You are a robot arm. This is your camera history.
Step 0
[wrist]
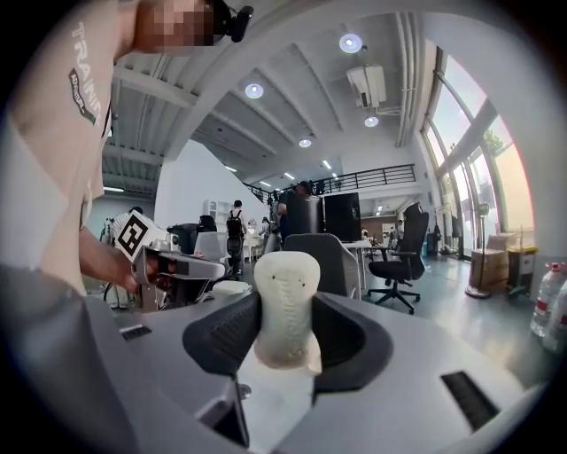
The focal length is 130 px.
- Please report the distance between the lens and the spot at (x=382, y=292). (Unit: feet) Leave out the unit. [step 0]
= 4.3
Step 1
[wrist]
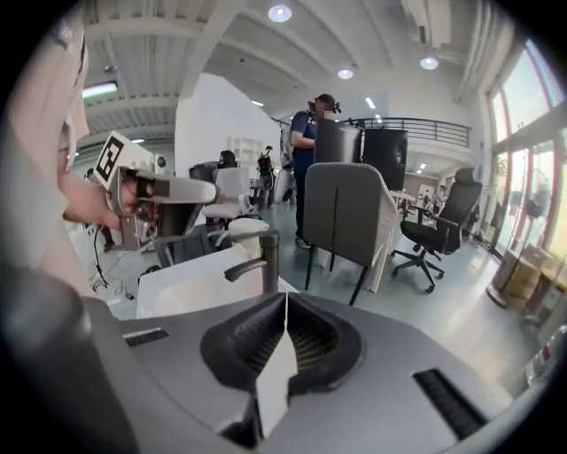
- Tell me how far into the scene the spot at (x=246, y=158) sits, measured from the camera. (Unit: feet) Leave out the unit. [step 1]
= 11.4
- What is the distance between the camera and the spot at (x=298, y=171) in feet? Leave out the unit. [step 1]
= 3.9
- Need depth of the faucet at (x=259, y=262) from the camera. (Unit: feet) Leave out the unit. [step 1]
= 0.9
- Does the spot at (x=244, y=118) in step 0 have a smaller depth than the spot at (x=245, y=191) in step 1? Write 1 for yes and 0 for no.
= 0
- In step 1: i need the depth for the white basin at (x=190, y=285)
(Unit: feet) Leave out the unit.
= 1.1
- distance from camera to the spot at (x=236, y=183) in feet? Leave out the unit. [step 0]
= 14.4
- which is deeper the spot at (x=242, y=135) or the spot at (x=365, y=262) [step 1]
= spot at (x=242, y=135)
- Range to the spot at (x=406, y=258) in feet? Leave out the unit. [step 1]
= 4.2
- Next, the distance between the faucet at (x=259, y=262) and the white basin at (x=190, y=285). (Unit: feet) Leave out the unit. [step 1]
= 0.9
